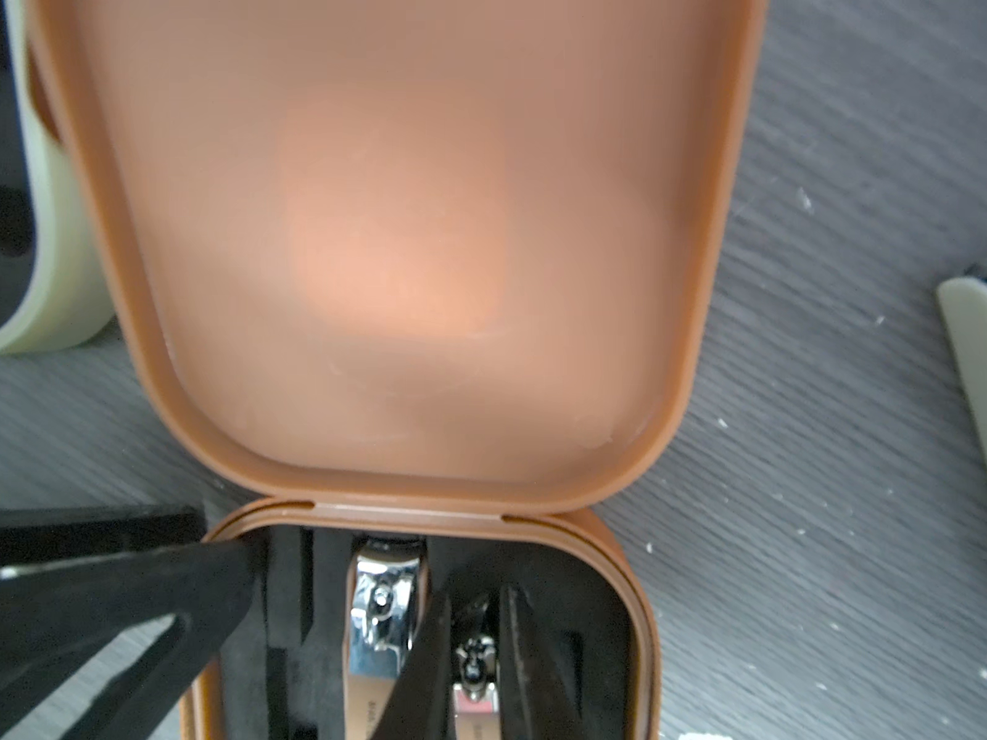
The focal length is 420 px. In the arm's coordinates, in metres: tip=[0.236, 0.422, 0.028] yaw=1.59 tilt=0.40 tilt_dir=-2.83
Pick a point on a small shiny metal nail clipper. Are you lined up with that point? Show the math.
Small shiny metal nail clipper: at (472, 665)
Spot straight below the gripper: (493, 608)
Offset right in the picture ≈ -0.003 m
Offset up in the picture ≈ -0.006 m
Picture right, in the arm's axes = (cos(yaw), sin(yaw)) = (cos(1.59), sin(1.59)) = (-0.019, 1.000)
Picture up, in the arm's axes = (-sin(yaw), cos(yaw)) = (-1.000, -0.019)
Move = offset right × picture right + offset up × picture up = -0.003 × (-0.019, 1.000) + (-0.006) × (-1.000, -0.019) = (0.006, -0.003) m
Target = tip + move = (0.236, 0.422) + (0.006, -0.003) = (0.242, 0.419) m
Length of the move = √(0.006² + (-0.003)²) = 0.007 m
Lined up (within 0.02 m)? 0.007 < 0.02, so yes
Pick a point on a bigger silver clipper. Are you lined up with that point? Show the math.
Bigger silver clipper: at (387, 608)
Spot straight below the gripper: (493, 608)
Offset right in the picture ≈ -0.022 m
Offset up in the picture ≈ 0.003 m
Picture right, in the arm's axes = (cos(yaw), sin(yaw)) = (cos(1.59), sin(1.59)) = (-0.019, 1.000)
Picture up, in the arm's axes = (-sin(yaw), cos(yaw)) = (-1.000, -0.019)
Move = offset right × picture right + offset up × picture up = -0.022 × (-0.019, 1.000) + 0.003 × (-1.000, -0.019) = (-0.003, -0.022) m
Target = tip + move = (0.236, 0.422) + (-0.003, -0.022) = (0.233, 0.400) m
Length of the move = √((-0.003)² + (-0.022)²) = 0.022 m
Lined up (within 0.02 m)? 0.022 ≥ 0.02, so no
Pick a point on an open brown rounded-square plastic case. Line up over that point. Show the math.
Open brown rounded-square plastic case: at (400, 255)
Spot straight below the gripper: (493, 608)
Offset right in the picture ≈ -0.016 m
Offset up in the picture ≈ 0.071 m
Picture right, in the arm's axes = (cos(yaw), sin(yaw)) = (cos(1.59), sin(1.59)) = (-0.019, 1.000)
Picture up, in the arm's axes = (-sin(yaw), cos(yaw)) = (-1.000, -0.019)
Move = offset right × picture right + offset up × picture up = -0.016 × (-0.019, 1.000) + 0.071 × (-1.000, -0.019) = (-0.071, -0.017) m
Target = tip + move = (0.236, 0.422) + (-0.071, -0.017) = (0.165, 0.405) m
Length of the move = √((-0.071)² + (-0.017)²) = 0.073 m
Lined up before the move (within 0.02 m)? 0.073 ≥ 0.02, so no
